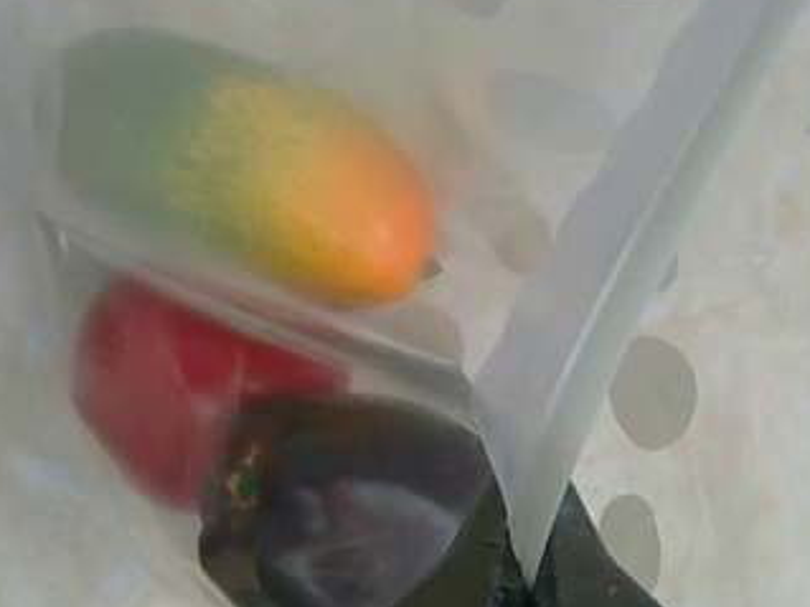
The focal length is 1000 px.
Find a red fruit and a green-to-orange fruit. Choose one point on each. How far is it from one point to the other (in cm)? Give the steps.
Red fruit: pixel (163, 374), depth ≈ 26.9 cm
Green-to-orange fruit: pixel (186, 138), depth ≈ 26.5 cm
Gap in the image plane ≈ 6.4 cm
Depth gap = 26.9 - 26.5 = 0.4 cm
Distance = √(gap in the image plane² + depth gap²) = √(6.4² + 0.4²) = 6.4 cm
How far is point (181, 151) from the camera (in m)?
0.265
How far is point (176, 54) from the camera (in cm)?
31.0
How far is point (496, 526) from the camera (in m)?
0.122
